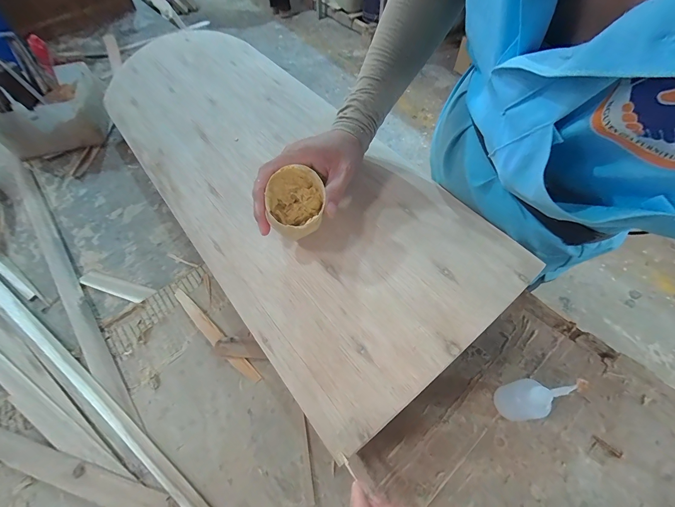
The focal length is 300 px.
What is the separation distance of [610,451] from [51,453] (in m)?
0.546

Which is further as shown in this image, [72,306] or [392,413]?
[72,306]

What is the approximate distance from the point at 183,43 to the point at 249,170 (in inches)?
14.70

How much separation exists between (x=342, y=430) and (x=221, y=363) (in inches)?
6.42

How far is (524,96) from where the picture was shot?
0.669 ft

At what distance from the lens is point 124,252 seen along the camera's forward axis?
44.2cm

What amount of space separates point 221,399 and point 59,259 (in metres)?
0.332

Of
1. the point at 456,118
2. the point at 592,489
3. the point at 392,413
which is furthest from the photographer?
the point at 456,118

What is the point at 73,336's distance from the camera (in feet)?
1.216

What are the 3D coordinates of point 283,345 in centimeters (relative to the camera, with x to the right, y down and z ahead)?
(-5.4, 9.2, 30.2)

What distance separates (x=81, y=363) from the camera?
34.7 centimetres

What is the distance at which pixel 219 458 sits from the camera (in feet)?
0.965

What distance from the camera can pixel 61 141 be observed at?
55.0cm

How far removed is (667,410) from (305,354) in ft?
1.234

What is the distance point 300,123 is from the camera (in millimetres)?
424

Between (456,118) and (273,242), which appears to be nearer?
(273,242)

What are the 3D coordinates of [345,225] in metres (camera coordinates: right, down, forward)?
(0.008, -0.030, 0.321)

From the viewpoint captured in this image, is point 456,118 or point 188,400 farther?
point 456,118

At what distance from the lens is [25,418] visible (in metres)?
0.316

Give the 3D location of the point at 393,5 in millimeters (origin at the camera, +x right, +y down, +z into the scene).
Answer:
(62, -275, 333)

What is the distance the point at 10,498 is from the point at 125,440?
0.339ft

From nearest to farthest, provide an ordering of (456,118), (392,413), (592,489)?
(392,413) < (592,489) < (456,118)

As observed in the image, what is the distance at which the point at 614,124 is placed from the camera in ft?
0.537
